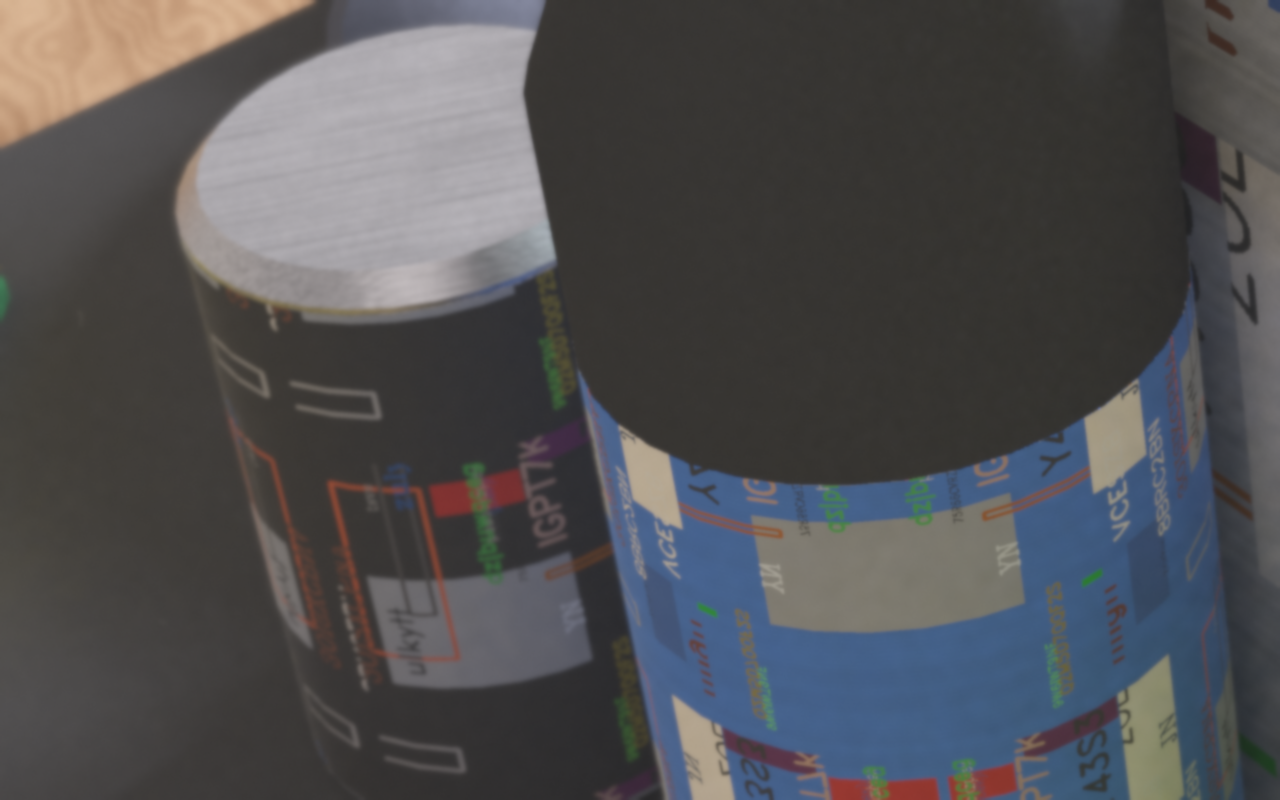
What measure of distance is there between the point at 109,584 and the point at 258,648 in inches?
1.43

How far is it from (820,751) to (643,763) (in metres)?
0.16

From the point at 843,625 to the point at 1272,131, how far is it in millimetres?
78

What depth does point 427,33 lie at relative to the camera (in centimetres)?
67.9

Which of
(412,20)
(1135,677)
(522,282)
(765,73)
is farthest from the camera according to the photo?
(412,20)

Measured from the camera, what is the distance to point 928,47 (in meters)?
0.48

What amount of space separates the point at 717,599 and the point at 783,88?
0.07 metres

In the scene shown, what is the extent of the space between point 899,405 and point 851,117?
37 mm

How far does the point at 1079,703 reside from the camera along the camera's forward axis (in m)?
0.53

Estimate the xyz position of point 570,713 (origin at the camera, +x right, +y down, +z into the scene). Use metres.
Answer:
(-0.011, 0.048, 0.673)

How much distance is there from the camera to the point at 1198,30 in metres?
0.52

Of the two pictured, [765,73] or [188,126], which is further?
[188,126]

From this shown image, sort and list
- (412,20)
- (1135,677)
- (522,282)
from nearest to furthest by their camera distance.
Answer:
1. (1135,677)
2. (522,282)
3. (412,20)

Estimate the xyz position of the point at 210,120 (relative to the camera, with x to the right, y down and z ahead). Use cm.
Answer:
(-8.7, -5.6, 88.1)

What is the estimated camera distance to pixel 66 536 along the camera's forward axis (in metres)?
0.78

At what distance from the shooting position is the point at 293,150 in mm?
657

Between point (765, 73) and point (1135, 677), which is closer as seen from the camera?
point (765, 73)

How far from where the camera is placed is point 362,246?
63.3 cm

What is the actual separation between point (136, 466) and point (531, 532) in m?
0.15

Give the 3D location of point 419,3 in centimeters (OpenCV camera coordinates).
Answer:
(-4.3, -7.7, 84.1)

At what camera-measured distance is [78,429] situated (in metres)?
0.80

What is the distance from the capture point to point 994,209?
19.08 inches

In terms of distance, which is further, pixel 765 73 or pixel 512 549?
pixel 512 549
